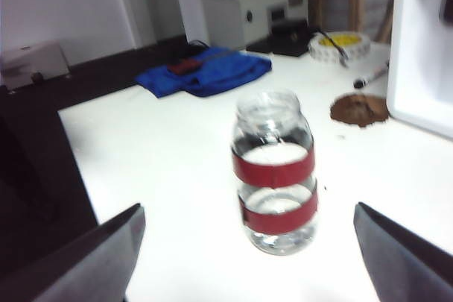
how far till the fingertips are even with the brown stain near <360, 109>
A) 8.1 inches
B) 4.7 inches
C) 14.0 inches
C
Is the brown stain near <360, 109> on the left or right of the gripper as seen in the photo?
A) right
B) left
A
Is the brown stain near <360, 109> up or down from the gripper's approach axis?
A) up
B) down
B
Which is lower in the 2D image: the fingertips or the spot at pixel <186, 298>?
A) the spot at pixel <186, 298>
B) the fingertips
A
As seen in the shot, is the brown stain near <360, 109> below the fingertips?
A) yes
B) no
B
